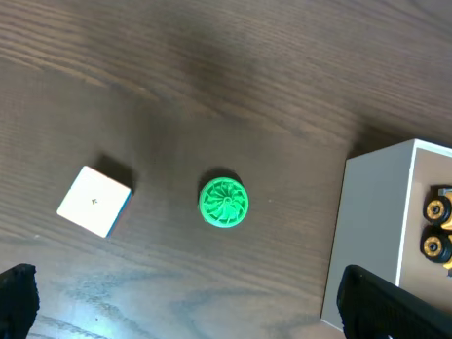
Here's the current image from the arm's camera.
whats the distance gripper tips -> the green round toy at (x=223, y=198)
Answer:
Roughly 0.236 m.
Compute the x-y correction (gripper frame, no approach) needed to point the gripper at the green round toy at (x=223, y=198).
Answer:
Right by 0.042 m, then down by 0.098 m.
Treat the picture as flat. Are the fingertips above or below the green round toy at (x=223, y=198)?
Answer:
Below.
